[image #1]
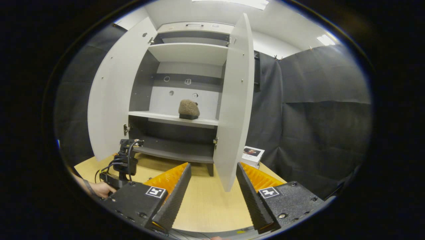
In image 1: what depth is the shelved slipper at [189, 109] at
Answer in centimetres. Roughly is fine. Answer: 40 centimetres
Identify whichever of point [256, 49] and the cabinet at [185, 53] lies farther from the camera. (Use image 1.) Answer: Point [256, 49]
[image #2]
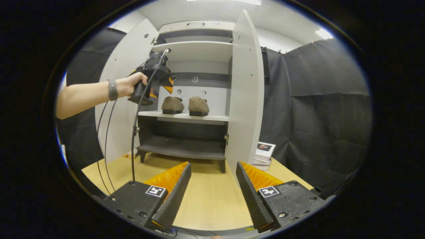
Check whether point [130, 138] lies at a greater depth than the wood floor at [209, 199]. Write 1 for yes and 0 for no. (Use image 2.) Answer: 1
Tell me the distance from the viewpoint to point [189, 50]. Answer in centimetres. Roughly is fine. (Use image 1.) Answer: 48 centimetres
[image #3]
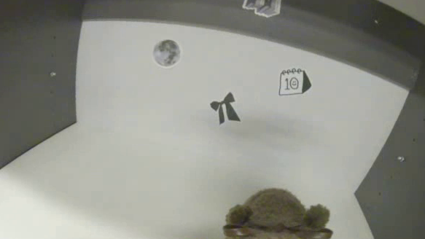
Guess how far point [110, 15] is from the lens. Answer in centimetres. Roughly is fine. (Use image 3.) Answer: 29 centimetres
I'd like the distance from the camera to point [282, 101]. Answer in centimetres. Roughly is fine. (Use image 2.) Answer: 95 centimetres
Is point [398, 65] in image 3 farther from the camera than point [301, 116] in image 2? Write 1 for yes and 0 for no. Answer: 0
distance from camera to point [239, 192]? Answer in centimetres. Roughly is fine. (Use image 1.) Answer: 36 centimetres
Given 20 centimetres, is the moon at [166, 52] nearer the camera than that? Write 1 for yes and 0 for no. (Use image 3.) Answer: 0
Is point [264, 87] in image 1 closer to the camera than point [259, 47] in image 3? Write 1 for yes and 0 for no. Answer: 0
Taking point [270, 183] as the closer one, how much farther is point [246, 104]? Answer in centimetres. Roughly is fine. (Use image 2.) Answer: 18 centimetres
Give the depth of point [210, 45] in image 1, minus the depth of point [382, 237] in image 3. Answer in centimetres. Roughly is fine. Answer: 24 centimetres
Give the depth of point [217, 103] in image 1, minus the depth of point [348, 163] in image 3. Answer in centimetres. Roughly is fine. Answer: 41 centimetres
